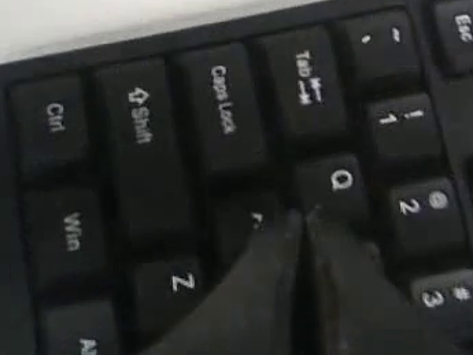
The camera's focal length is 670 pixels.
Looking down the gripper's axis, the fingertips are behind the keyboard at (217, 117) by 4 centimetres.
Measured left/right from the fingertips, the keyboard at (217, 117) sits 2 centimetres left.
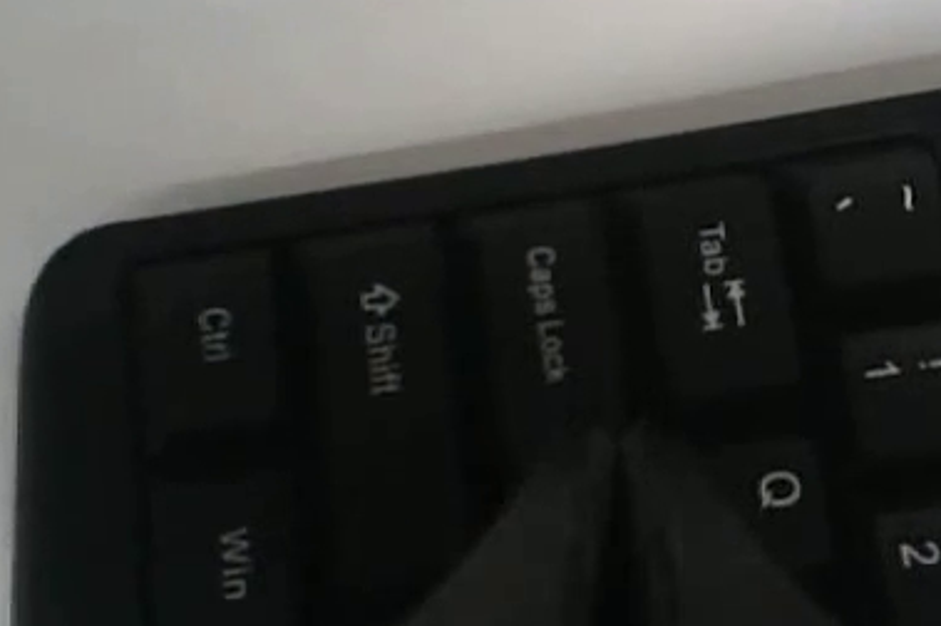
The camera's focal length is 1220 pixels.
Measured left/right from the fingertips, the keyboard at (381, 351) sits 3 centimetres left.
